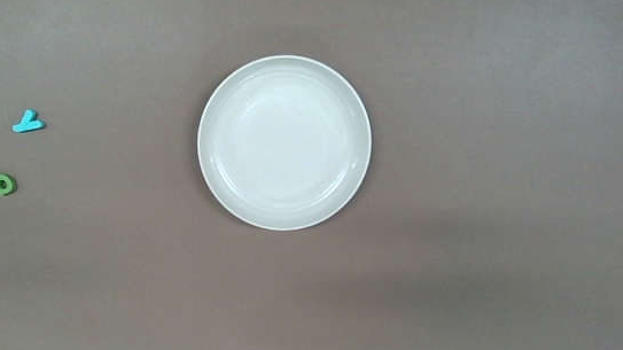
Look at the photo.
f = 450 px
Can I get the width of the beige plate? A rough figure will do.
199mm.
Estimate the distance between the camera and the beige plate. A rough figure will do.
525mm.
